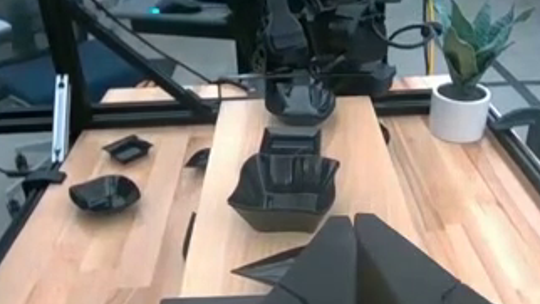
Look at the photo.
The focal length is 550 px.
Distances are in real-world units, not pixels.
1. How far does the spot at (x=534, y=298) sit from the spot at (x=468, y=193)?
20.7 cm
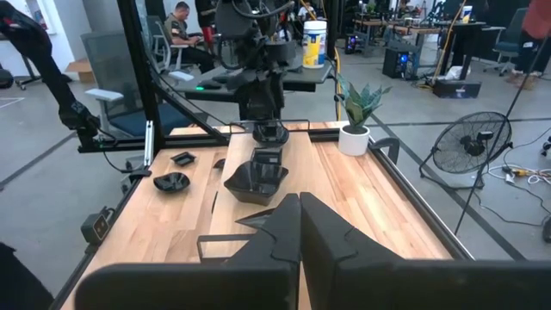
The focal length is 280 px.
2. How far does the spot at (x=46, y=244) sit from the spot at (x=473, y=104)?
473.9 cm
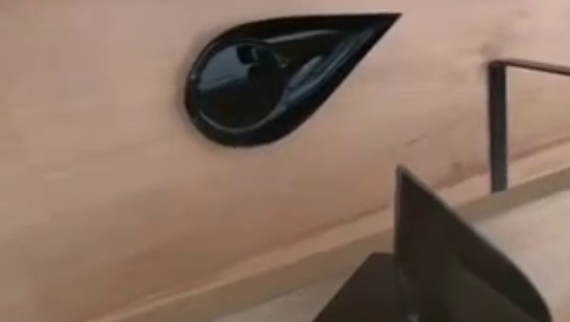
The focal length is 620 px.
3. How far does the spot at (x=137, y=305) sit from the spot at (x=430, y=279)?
19.9 cm
